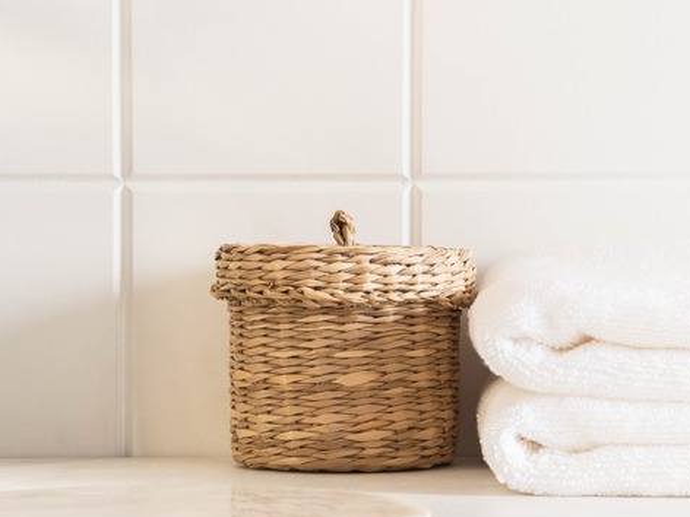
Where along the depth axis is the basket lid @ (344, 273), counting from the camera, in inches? about 34.5 inches
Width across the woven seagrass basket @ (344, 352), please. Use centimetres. about 10.6 centimetres
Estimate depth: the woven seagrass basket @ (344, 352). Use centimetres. about 88.9 centimetres
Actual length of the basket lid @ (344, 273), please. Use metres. about 0.118 metres
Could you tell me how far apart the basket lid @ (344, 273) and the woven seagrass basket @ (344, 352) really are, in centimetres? about 3.9 centimetres
